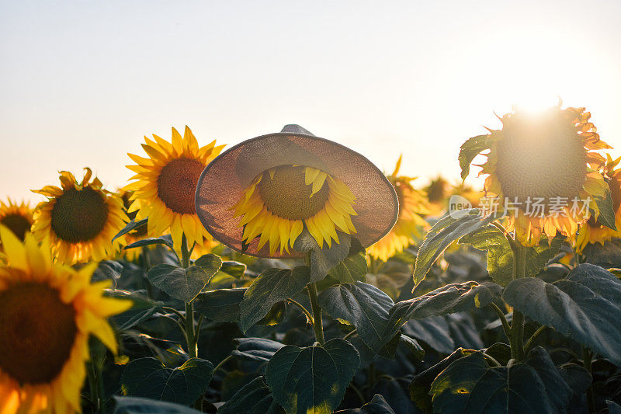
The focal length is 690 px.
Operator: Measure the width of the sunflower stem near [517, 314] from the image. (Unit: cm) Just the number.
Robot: 2.3
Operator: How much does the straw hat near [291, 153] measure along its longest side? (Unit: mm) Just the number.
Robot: 385
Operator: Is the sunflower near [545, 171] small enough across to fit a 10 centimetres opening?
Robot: No.
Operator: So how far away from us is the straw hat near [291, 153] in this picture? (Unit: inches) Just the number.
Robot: 51.6
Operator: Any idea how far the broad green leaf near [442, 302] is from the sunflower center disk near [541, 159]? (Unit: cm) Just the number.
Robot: 32.0
